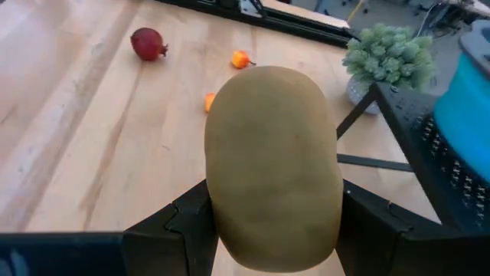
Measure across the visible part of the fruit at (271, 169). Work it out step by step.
True span ≈ 4.2 cm
Edge pixels: (206, 178), (336, 161)
Span in pixels = √((336 − 206)² + (178 − 161)²) = 131 px
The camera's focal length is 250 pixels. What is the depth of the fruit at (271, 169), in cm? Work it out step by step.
Distance = focal length × true span ÷ span in pixels = 250 × 4.2 ÷ 131 = 8.0 cm
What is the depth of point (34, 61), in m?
0.337
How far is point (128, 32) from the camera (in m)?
0.435
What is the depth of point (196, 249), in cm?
6.8
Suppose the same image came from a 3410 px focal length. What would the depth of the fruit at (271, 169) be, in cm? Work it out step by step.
Distance = focal length × true span ÷ span in pixels = 3410 × 4.2 ÷ 131 = 109.3 cm
